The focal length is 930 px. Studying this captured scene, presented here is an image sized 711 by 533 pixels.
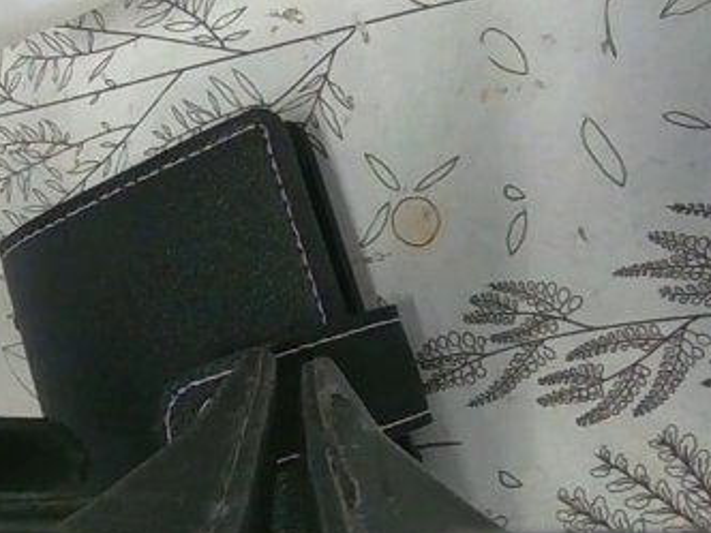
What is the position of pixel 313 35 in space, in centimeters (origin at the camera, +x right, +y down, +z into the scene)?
(-0.8, -4.5, 17.8)

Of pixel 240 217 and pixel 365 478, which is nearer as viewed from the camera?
pixel 365 478

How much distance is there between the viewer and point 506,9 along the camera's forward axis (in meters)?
0.163

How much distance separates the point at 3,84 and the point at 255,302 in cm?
9.4

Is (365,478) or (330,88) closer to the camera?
(365,478)

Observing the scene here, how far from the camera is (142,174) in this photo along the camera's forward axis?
173 millimetres

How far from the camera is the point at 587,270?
15.8 cm

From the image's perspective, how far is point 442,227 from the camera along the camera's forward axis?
6.62 inches

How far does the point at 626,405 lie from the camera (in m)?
0.156

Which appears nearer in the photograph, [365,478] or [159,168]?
[365,478]

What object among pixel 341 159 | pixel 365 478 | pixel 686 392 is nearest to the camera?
pixel 365 478

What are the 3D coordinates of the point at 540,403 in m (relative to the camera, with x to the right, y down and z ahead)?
(0.031, 0.023, 0.161)

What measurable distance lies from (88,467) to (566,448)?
86 mm

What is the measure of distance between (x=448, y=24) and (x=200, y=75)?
0.053m

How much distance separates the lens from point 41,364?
18.5cm

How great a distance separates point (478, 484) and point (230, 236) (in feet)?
0.205

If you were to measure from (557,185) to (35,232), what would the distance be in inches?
4.02

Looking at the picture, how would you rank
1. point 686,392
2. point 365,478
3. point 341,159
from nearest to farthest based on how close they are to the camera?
point 365,478
point 686,392
point 341,159

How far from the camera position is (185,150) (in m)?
0.169

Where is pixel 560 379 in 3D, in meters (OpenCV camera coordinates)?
(0.034, 0.019, 0.160)

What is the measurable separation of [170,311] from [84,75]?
0.211ft

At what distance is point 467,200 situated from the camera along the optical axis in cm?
16.6

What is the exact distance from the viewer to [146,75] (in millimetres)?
194
